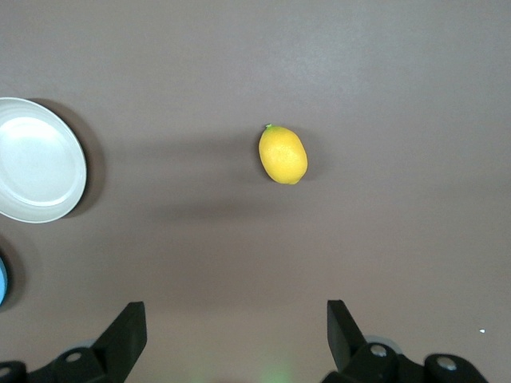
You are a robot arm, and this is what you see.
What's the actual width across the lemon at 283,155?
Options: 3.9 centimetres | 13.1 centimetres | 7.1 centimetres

7.1 centimetres

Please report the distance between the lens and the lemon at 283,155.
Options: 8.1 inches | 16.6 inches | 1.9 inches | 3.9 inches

16.6 inches

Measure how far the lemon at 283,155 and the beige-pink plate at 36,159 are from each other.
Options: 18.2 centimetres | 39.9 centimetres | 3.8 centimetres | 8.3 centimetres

39.9 centimetres

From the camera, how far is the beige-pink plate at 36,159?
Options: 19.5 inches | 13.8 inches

19.5 inches

